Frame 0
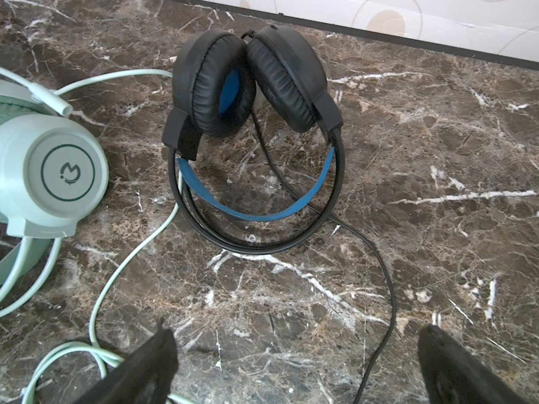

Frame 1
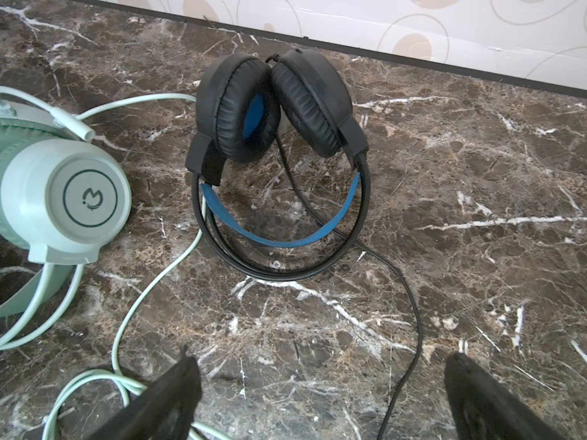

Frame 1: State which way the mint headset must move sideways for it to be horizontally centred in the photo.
right
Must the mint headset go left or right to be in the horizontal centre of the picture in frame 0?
right
